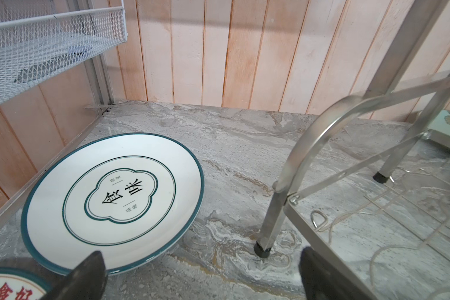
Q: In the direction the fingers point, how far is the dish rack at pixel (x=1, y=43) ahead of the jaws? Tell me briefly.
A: I'd say 4.9 in.
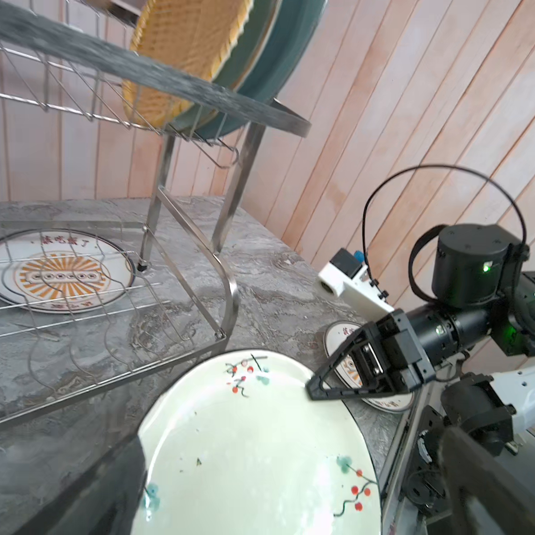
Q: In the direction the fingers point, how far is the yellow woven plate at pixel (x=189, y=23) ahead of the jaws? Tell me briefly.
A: I'd say 10.9 in.
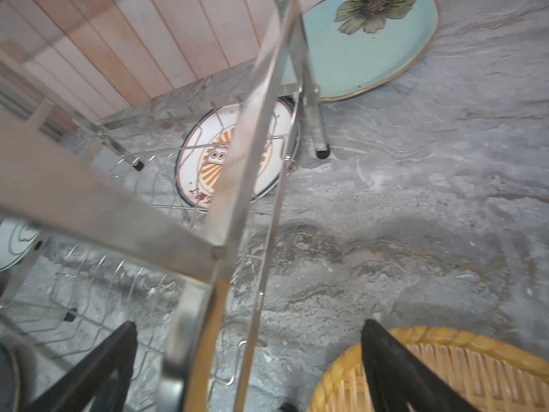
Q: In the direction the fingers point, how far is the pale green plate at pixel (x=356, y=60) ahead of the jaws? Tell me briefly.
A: I'd say 11.2 in.
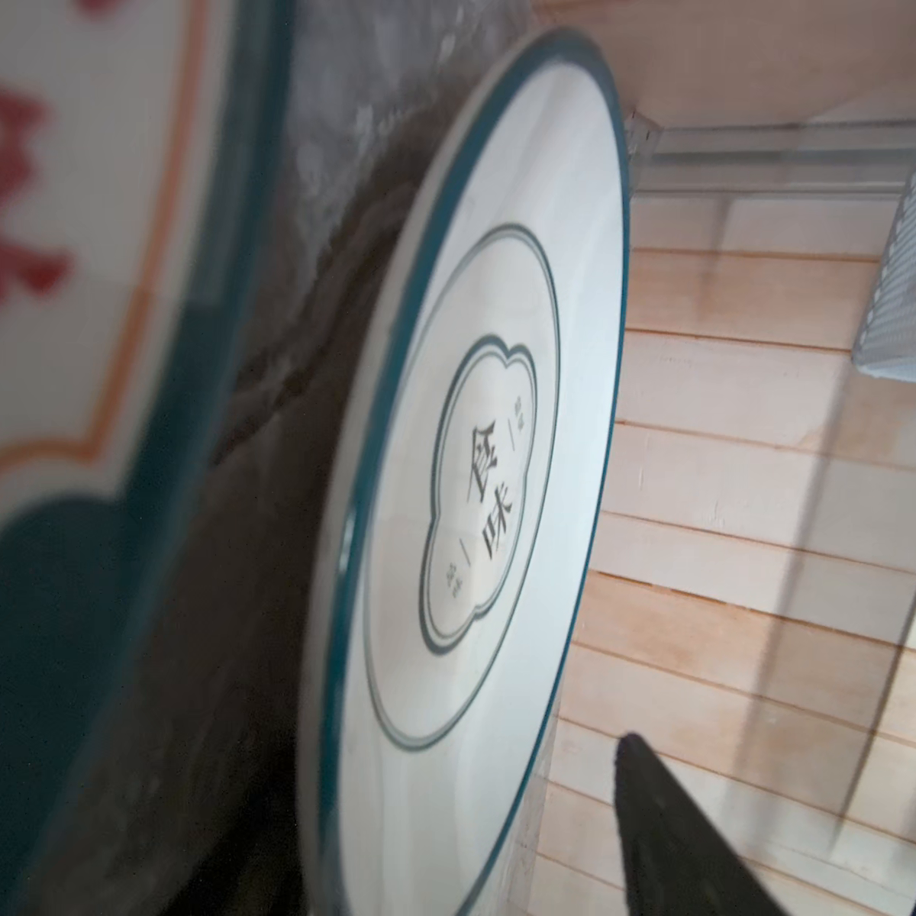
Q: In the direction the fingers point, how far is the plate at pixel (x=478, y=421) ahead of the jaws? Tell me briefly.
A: I'd say 2.3 in.
